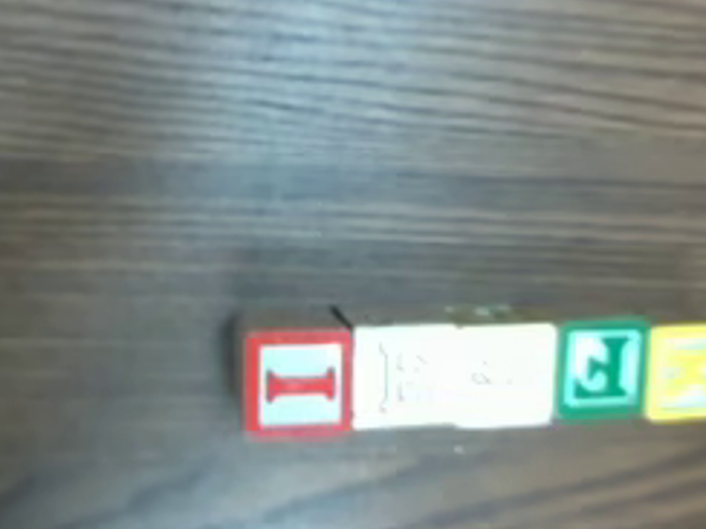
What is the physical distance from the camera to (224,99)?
0.271 metres

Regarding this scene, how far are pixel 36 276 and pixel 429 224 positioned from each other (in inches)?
4.54

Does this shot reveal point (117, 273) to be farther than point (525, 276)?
No

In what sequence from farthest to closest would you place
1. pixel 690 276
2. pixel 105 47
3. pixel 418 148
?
pixel 690 276, pixel 418 148, pixel 105 47

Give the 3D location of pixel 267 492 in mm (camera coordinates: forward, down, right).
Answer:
(291, 71, -26)

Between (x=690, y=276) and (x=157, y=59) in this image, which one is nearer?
(x=157, y=59)

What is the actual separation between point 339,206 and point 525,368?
7.3 centimetres

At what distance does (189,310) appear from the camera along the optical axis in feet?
0.913

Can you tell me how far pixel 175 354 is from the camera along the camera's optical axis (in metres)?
0.279

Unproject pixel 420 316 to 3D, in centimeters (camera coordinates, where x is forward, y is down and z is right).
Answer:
(29.3, 1.6, 2.1)

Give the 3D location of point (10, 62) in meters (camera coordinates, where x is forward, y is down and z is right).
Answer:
(0.259, -0.054, -0.092)

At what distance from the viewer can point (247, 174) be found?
0.276 m

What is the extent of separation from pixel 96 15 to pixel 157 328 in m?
0.088

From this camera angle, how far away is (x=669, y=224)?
305mm

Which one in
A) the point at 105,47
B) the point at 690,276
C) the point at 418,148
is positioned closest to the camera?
the point at 105,47

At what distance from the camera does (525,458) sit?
12.11 inches

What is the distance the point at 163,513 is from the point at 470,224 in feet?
0.423

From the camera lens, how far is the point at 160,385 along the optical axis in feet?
0.918

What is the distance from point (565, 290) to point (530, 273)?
0.014m

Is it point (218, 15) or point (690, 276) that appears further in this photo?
point (690, 276)

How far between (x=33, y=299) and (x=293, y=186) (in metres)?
0.080

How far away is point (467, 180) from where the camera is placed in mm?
289

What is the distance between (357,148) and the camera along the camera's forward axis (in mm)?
281
